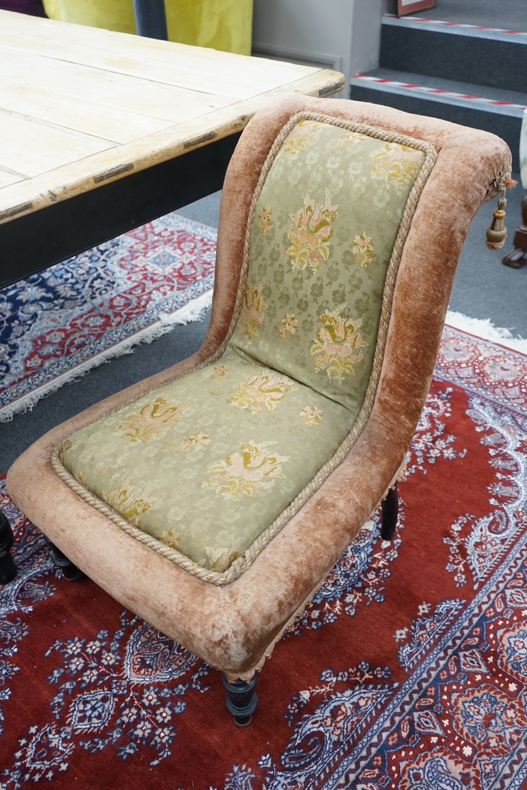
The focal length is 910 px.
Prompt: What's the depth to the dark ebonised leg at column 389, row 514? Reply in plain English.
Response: In this image, the depth of the dark ebonised leg at column 389, row 514 is roughly 1.9 meters.

